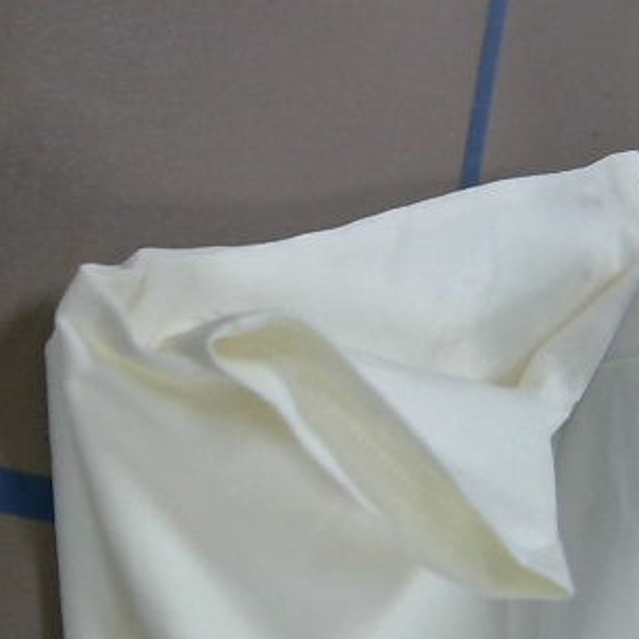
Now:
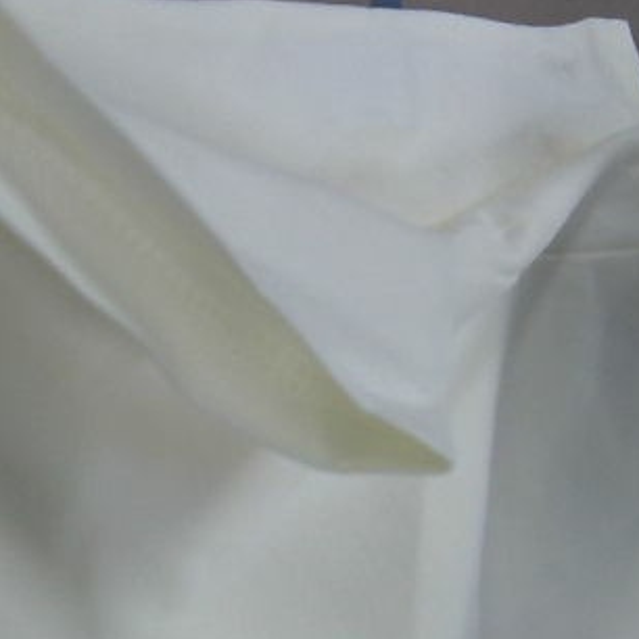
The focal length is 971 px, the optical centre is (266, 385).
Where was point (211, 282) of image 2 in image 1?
[395, 455]
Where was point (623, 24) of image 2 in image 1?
[635, 153]
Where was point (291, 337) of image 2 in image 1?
[446, 487]
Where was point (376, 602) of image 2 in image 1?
out of view
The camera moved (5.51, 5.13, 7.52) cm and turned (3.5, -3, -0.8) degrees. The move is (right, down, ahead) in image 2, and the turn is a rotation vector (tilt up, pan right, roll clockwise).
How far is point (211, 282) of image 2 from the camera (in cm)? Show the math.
Same point in image 1: (395, 455)
Lens distortion: small
With the camera's turn undone = (395, 455) rotated by (-3.5, 3, 0.8) degrees = (447, 518)
Parallax in x = 447 - 211 = 236 px
Pixels from centre = 447 - 266 = 181 px
Depth = (focal length * move right - pixels from centre * move ahead) / parallax = (971 * 5.51 - 181 * 7.52) / 236 = (5350.21 - 1361.12) / 236 = 3989.09 / 236 = 16.9 cm
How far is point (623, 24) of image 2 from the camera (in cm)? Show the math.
Same point in image 1: (635, 153)
Lens distortion: small
With the camera's turn undone = (635, 153) rotated by (-3.5, 3, 0.8) degrees = (692, 216)
Parallax in y = 216 - 24 = 192 px
Pixels from centre = 216 - 385 = -169 px
Depth = (focal length * move down - pixels from centre * move ahead) / parallax = (971 * 5.13 - (-169) * 7.52) / 192 = (4981.23 - (-1270.88)) / 192 = 6252.11 / 192 = 32.6 cm
